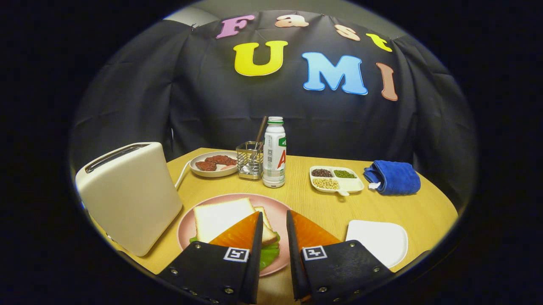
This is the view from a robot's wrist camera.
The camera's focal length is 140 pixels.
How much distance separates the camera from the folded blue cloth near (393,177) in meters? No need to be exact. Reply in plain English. 0.30 meters, roughly.
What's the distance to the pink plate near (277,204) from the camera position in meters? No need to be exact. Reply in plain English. It's about 0.27 meters away.
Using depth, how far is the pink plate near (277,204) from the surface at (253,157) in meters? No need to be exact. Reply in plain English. Straight line: 0.19 meters.
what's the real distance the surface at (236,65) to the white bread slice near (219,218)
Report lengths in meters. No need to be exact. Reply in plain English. Roughly 0.84 meters.
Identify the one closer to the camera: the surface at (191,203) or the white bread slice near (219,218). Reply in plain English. The white bread slice near (219,218) is closest.
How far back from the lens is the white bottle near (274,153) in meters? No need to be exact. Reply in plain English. That's 0.34 meters.
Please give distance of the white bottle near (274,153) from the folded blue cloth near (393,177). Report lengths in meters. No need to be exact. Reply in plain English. About 0.36 meters.
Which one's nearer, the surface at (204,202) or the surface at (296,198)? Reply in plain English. That's the surface at (204,202).
